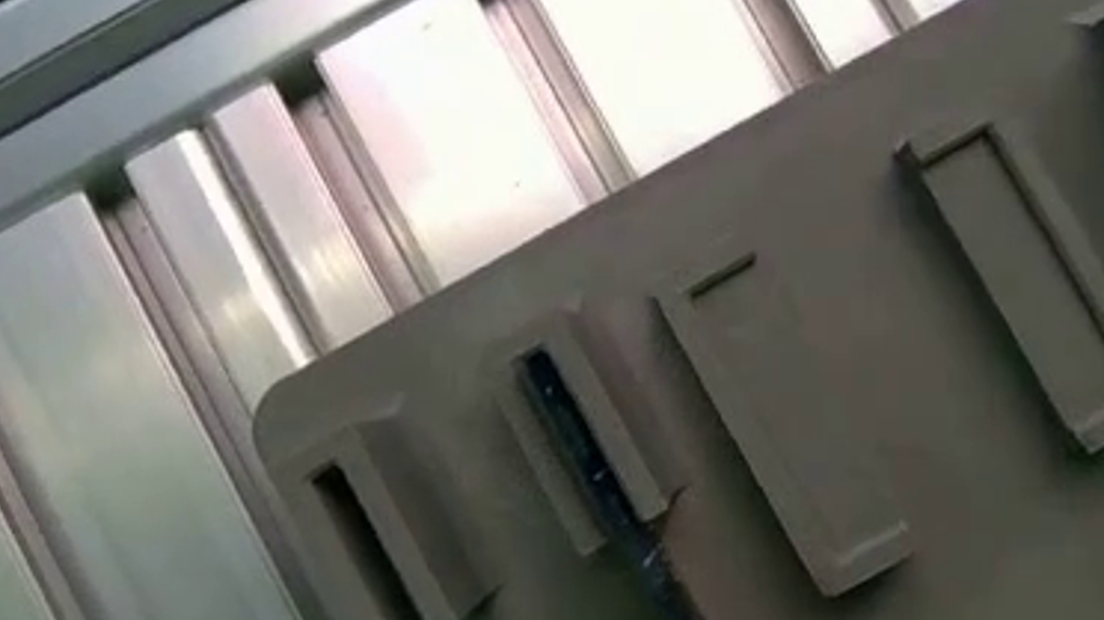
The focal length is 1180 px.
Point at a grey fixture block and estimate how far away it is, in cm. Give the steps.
Pixel: (989, 185)
Edge pixels: (991, 304), (1090, 244)
Apparent size = √((1090 - 991)² + (304 - 244)²) = 116 px
True size ≈ 1.8 cm
Depth = focal length · true size / apparent size = 1180 · 1.8 / 116 = 18.3 cm
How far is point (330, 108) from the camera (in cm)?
21.4
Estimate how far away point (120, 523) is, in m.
0.208
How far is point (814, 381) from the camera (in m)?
0.190
